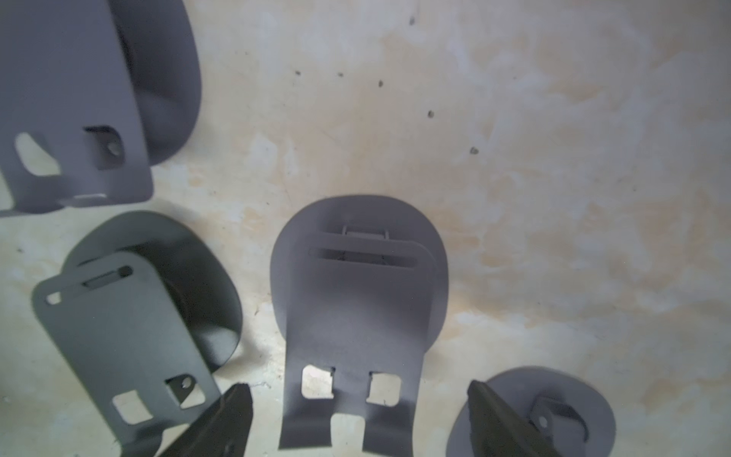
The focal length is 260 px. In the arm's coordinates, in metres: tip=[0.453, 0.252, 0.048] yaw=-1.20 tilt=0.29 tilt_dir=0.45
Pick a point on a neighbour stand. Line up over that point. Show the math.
Neighbour stand: pixel (130, 337)
Where the gripper would land: (363, 362)
Offset right in the picture ≈ -0.098 m
Offset up in the picture ≈ 0.010 m
Picture right, in the arm's axes = (cos(yaw), sin(yaw)) = (cos(-1.20), sin(-1.20)) = (0.362, -0.932)
Picture up, in the arm's axes = (-sin(yaw), cos(yaw)) = (0.932, 0.362)
Move = offset right · picture right + offset up · picture up = -0.098 · (0.362, -0.932) + 0.010 · (0.932, 0.362) = (-0.026, 0.095) m
Goal = tip + move = (0.453, 0.252) + (-0.026, 0.095) = (0.427, 0.347) m
Length of the move = √((-0.026)² + 0.095²) = 0.098 m
Already lined up (within 0.02 m)? 0.098 ≥ 0.02, so no
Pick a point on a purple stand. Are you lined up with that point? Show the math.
Purple stand: pixel (355, 296)
Where the gripper would land: (363, 362)
Offset right in the picture ≈ -0.003 m
Offset up in the picture ≈ 0.028 m
Picture right, in the arm's axes = (cos(yaw), sin(yaw)) = (cos(-1.20), sin(-1.20)) = (0.362, -0.932)
Picture up, in the arm's axes = (-sin(yaw), cos(yaw)) = (0.932, 0.362)
Move = offset right · picture right + offset up · picture up = -0.003 · (0.362, -0.932) + 0.028 · (0.932, 0.362) = (0.025, 0.013) m
Goal = tip + move = (0.453, 0.252) + (0.025, 0.013) = (0.478, 0.265) m
Length of the move = √(0.025² + 0.013²) = 0.028 m
Lined up (within 0.02 m)? 0.028 ≥ 0.02, so no
